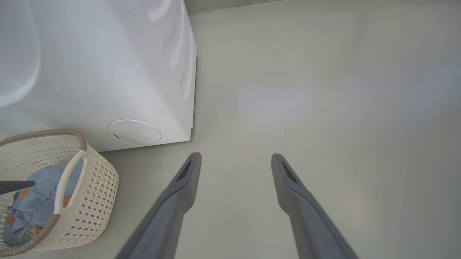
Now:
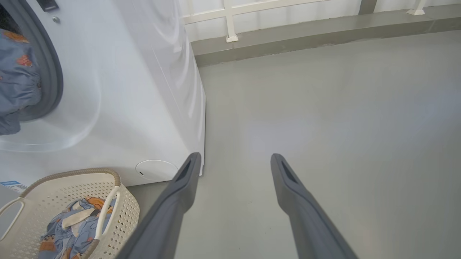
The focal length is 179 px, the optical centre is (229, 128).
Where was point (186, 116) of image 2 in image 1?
[166, 64]
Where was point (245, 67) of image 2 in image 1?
[245, 16]
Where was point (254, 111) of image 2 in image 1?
[254, 68]
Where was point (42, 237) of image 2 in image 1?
[9, 207]
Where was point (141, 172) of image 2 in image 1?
[116, 135]
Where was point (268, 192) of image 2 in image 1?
[266, 159]
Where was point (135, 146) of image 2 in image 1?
[101, 102]
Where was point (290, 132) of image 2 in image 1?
[295, 92]
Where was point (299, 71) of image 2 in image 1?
[308, 22]
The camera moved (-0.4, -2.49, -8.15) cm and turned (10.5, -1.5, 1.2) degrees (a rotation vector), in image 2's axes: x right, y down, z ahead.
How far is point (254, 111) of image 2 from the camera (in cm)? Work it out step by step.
Match in image 1: (254, 68)
Lens distortion: small
Without the rotation = (254, 68) rotated by (-10.5, 1.5, -1.2) degrees = (257, 102)
Disparity in y = 102 − 111 = -9 px, too small to triangulate
Estimated depth ≈ 68.0 cm
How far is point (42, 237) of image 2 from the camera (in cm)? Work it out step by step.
Match in image 1: (9, 207)
Lens distortion: too large to triangulate
Estimated depth ≈ 40.6 cm
